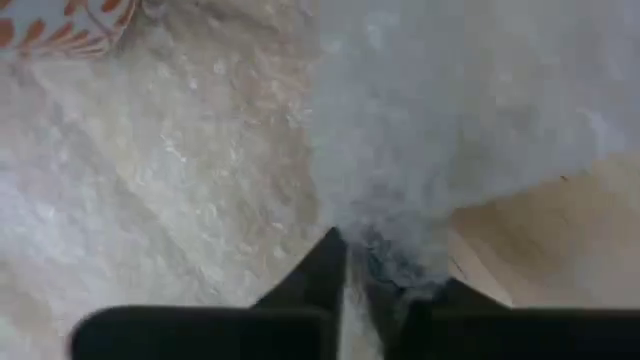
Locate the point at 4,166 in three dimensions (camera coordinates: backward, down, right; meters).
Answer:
(-0.130, -0.006, -0.128)

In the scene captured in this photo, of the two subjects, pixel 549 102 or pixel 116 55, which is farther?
pixel 116 55

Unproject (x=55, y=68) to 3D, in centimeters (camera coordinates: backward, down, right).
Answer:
(-11.7, -4.1, -9.7)

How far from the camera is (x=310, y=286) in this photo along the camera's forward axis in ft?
0.210

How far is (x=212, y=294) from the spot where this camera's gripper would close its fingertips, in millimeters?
54

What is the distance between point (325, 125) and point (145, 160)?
0.219 feet

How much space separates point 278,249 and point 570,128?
87 millimetres

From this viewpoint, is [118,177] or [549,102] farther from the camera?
[118,177]

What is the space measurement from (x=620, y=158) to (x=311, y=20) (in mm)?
84

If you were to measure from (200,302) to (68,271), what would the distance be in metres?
0.061

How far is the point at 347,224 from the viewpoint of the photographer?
0.094 metres

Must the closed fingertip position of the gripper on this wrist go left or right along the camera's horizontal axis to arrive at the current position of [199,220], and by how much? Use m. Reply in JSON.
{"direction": "left", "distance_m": 0.052}

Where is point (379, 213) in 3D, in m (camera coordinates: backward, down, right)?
(-0.093, 0.009, 0.017)

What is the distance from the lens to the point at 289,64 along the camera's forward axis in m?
0.092

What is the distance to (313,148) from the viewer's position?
95 millimetres

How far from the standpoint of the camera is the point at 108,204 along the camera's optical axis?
0.394 feet

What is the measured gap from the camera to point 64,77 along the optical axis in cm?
11.7

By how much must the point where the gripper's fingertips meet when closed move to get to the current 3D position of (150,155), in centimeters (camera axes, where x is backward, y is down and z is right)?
(-0.4, -2.8, -7.0)

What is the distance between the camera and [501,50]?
0.082 meters

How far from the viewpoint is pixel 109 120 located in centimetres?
11.5

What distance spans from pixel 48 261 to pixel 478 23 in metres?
0.177

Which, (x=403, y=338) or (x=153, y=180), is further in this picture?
(x=153, y=180)

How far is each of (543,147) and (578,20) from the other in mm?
30

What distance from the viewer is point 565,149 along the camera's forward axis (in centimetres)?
8.1

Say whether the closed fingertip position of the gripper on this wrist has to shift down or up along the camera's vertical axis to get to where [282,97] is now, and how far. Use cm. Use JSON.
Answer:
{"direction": "up", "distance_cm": 4.3}
